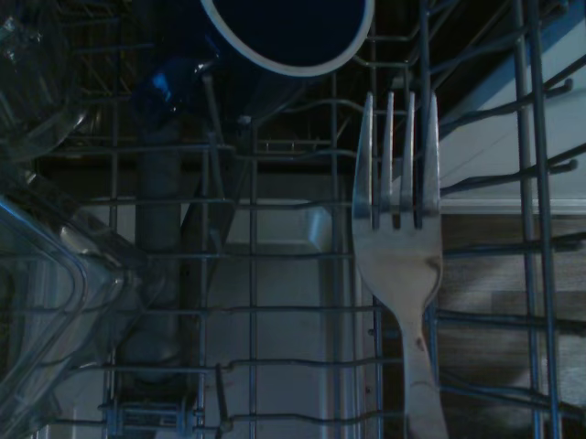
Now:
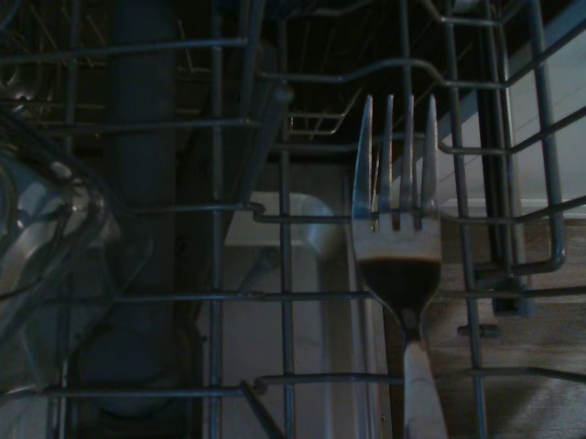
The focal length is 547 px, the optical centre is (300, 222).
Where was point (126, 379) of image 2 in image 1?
[149, 360]
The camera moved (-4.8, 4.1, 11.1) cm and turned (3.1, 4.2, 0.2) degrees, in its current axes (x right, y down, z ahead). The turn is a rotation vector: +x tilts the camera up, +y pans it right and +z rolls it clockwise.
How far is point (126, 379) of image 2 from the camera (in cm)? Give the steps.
Same point in image 1: (149, 360)
Lens distortion: small
Corrected for the turn = (149, 360) rotated by (-3.1, -4.2, -0.2) degrees = (103, 396)
Parallax in x = 103 − 126 = -23 px
Pixels from centre = 103 − 300 = -197 px
Depth = (focal length × move right − pixels from centre × move ahead) ÷ parallax = (547 × (-4.8) − (-197) × 11.1) ÷ (-23) = (-2625.6 − (-2186.7)) ÷ (-23) = -438.9 ÷ (-23) = 19.1 cm
